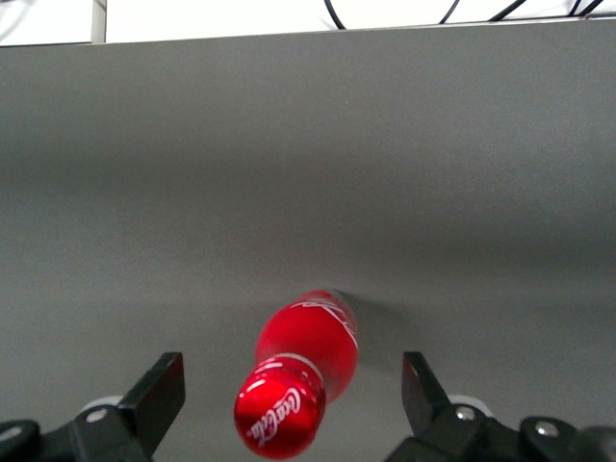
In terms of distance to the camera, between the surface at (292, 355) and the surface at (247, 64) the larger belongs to the surface at (247, 64).
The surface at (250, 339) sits 29.5 cm from the camera.
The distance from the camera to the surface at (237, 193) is 30.7 cm.
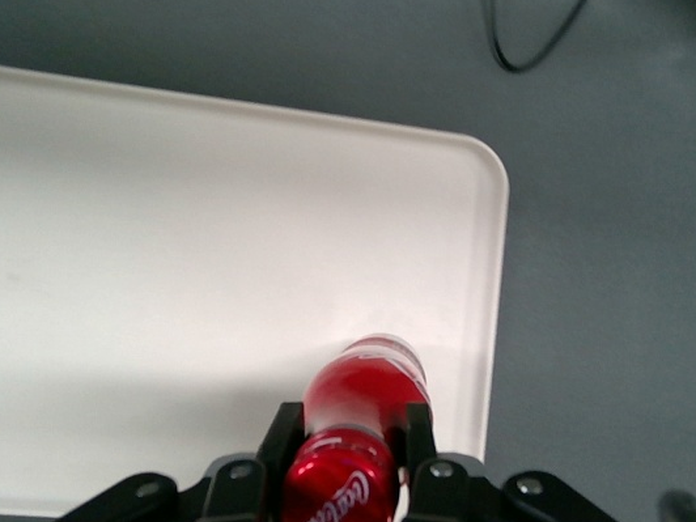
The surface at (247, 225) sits 32.8 cm from the camera.
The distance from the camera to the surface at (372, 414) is 14.5 cm.
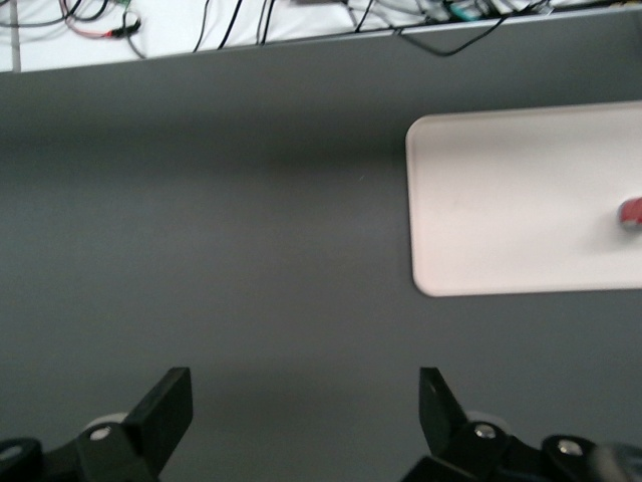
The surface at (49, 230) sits 61.7 cm from the camera.
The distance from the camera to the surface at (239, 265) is 59.2 cm.
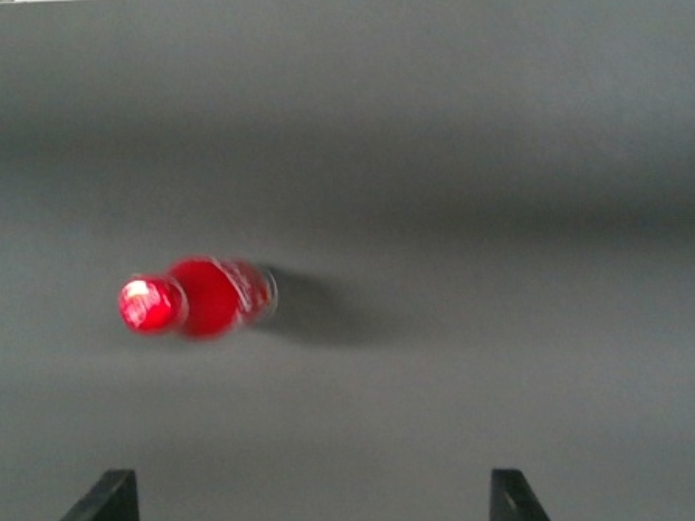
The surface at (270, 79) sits 47.1 cm from the camera.
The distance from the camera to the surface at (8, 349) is 48.1 cm.
